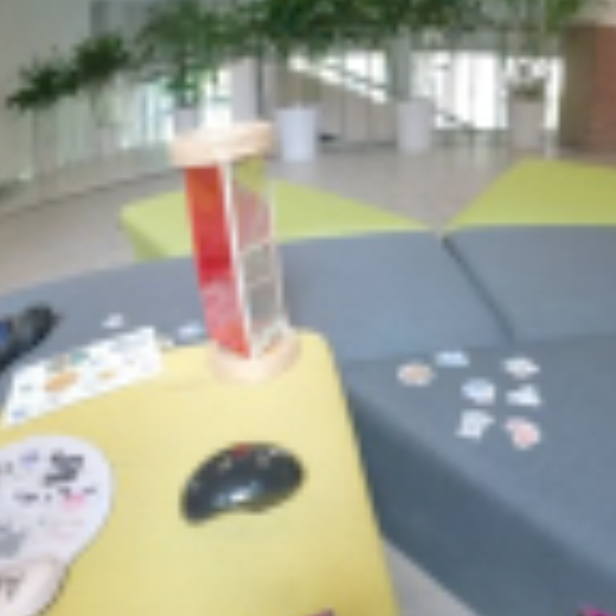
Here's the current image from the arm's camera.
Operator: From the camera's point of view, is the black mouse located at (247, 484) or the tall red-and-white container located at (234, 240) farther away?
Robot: The tall red-and-white container
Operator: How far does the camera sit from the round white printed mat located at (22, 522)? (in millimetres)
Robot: 421 millimetres
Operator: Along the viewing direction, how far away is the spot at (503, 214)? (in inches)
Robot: 47.4 inches
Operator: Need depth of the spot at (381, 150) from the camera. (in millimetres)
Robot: 4236 millimetres
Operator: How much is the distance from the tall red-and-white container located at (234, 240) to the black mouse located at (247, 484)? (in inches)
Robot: 8.8 inches
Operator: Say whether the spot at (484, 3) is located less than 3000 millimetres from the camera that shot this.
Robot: No
